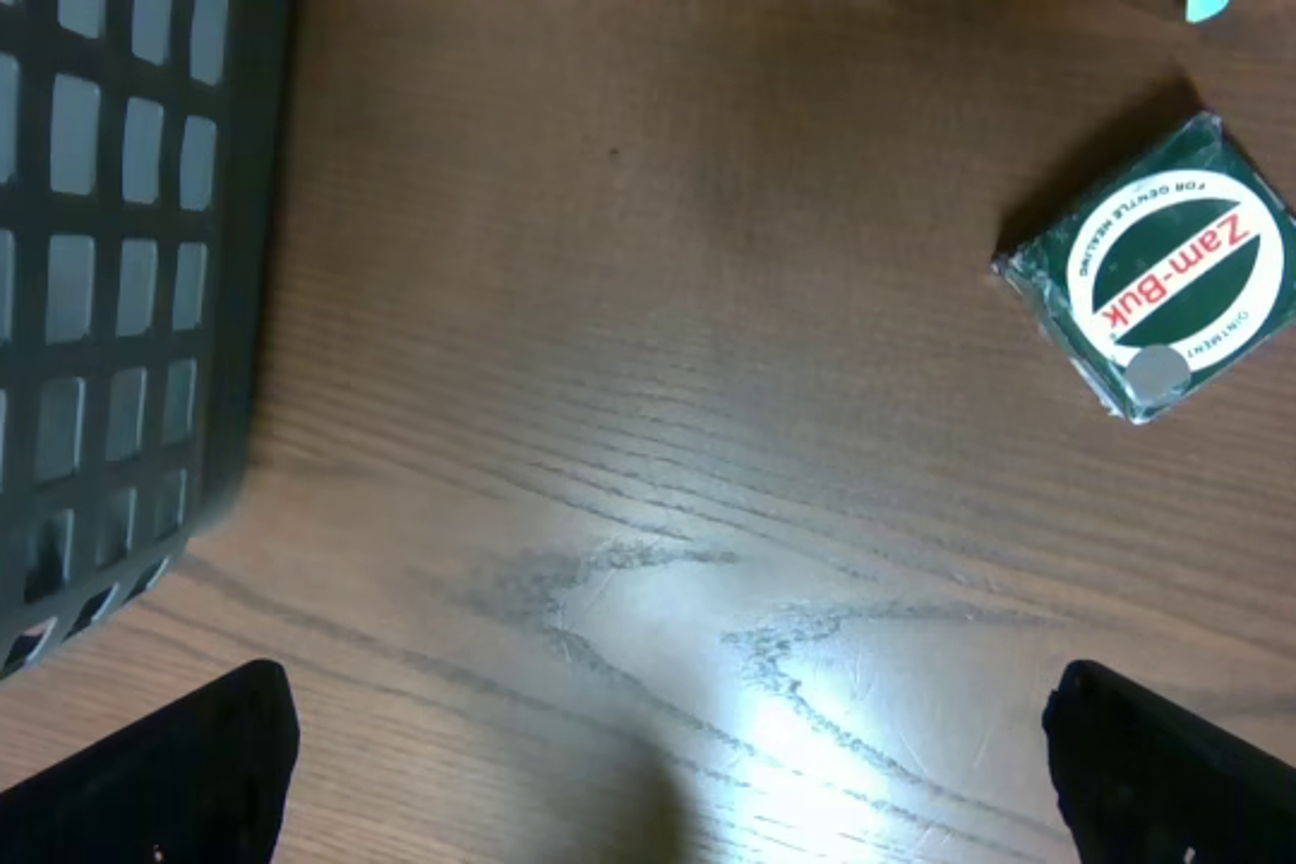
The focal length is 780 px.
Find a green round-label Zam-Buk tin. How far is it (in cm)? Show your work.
Position in the image: (1177, 267)
Edge pixels: (1106, 185), (1234, 362)
Span in pixels = sqrt((1234 - 1106)**2 + (362 - 185)**2) = 218 px
True span ~ 6.1 cm
Depth = focal length * true span / span in pixels = 780 * 6.1 / 218 = 21.8 cm
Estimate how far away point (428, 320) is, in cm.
28.0
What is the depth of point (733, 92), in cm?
25.0
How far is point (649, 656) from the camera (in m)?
0.287
